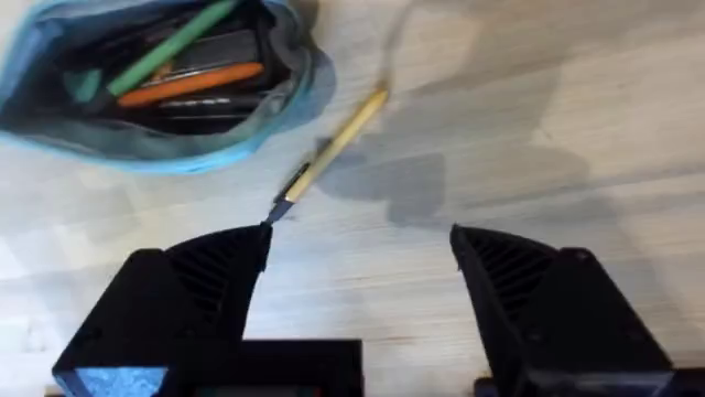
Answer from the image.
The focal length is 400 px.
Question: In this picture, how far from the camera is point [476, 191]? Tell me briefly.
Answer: 29.7 cm from the camera.

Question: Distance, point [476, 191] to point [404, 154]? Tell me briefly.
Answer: 5.9 cm or so.

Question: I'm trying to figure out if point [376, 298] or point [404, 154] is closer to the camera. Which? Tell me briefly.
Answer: Point [404, 154], by the look of it.

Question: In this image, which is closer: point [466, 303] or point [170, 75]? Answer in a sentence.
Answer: The nearer one is point [170, 75].

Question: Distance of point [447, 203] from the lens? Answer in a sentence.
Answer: Point [447, 203] sits about 30.5 cm away.

